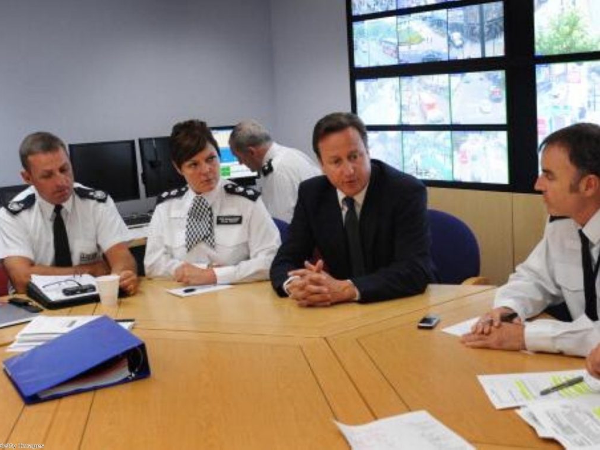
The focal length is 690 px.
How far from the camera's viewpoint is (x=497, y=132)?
4.60 metres

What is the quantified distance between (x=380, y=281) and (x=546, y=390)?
0.89 metres

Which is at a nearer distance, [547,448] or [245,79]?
[547,448]

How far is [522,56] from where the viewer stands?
4377mm

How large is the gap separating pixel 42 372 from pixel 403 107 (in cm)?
392

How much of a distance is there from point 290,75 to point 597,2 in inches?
111

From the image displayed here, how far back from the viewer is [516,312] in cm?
206

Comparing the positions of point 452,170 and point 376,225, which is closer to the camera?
point 376,225

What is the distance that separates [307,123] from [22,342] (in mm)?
4114

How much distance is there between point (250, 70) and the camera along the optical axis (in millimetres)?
6175

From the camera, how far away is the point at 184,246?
3.04 metres

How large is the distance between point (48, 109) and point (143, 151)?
2.46 ft

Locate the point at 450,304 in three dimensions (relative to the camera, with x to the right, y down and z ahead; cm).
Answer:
(51, 27, 233)

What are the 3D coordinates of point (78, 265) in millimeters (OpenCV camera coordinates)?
(-1021, 185, 3159)

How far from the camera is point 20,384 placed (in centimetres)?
179

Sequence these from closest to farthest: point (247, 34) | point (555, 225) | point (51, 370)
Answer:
point (51, 370) < point (555, 225) < point (247, 34)

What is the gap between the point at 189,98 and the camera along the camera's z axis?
5.85 metres

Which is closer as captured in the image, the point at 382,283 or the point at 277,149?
the point at 382,283

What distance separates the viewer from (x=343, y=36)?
18.1ft

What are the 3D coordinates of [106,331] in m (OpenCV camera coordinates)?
(-0.56, 0.31, 1.98)

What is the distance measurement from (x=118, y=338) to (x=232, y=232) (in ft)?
3.86

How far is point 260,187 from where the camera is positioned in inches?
214

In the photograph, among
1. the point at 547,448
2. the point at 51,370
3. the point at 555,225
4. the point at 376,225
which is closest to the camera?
the point at 547,448
